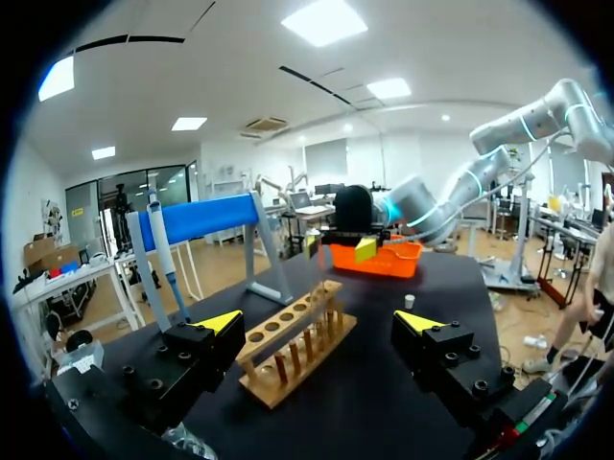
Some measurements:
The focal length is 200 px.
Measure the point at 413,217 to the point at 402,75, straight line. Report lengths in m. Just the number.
2.83
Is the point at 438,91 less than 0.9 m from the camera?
no
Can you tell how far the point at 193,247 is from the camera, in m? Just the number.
4.26
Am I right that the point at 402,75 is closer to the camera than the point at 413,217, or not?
no
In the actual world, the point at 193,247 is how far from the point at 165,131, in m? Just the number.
2.77
